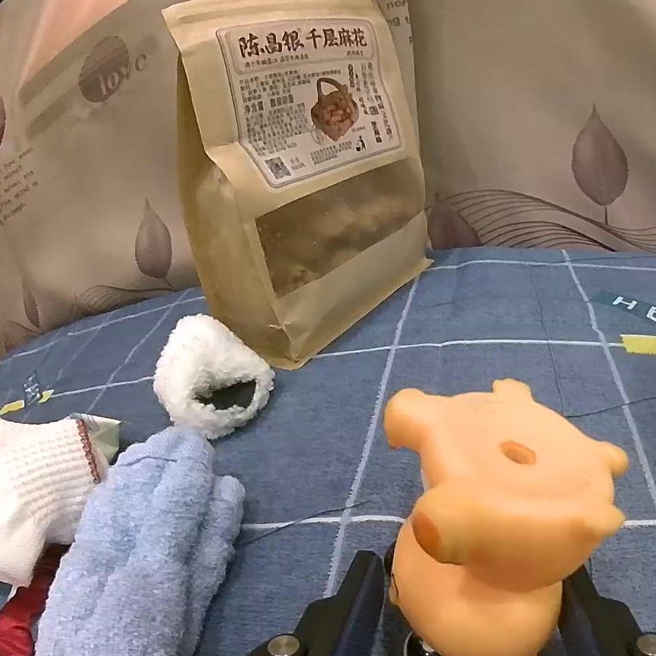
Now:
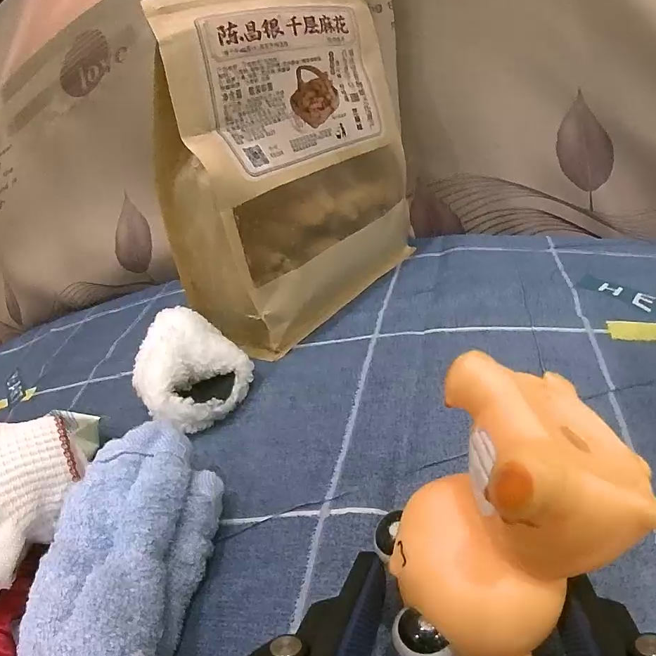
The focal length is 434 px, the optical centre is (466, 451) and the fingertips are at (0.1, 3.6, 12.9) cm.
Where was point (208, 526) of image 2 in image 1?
[230, 531]
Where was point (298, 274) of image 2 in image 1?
[319, 285]
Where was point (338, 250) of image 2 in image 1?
[358, 262]
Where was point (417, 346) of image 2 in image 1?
[436, 359]
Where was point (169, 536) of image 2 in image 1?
[192, 539]
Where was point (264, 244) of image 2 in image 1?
[286, 256]
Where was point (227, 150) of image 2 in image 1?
[249, 161]
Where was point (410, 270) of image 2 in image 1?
[428, 282]
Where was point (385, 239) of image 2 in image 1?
[404, 251]
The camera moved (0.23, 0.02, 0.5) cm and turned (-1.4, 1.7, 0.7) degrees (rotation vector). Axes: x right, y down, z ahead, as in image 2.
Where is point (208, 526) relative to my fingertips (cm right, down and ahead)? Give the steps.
Match in image 1: (230, 531)
Lens distortion: too large to triangulate
Depth by eye: about 14.3 cm
Right of the camera: about -9.9 cm
Down from the camera: about 2.9 cm
From the fingertips = (right, down, depth) - fingertips = (-9.9, 2.9, 14.3) - (0.1, 3.6, 12.9) = (-10.0, -0.7, 1.4) cm
Between the fingers? no
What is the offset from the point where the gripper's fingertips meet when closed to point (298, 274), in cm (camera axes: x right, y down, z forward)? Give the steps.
Match in image 1: (319, 285)
Lens distortion: too large to triangulate
Depth by eye: about 22.6 cm
Right of the camera: about -9.9 cm
Down from the camera: about -10.4 cm
From the fingertips = (right, down, depth) - fingertips = (-9.9, -10.4, 22.6) - (0.1, 3.6, 12.9) = (-10.0, -14.0, 9.7) cm
Between the fingers? no
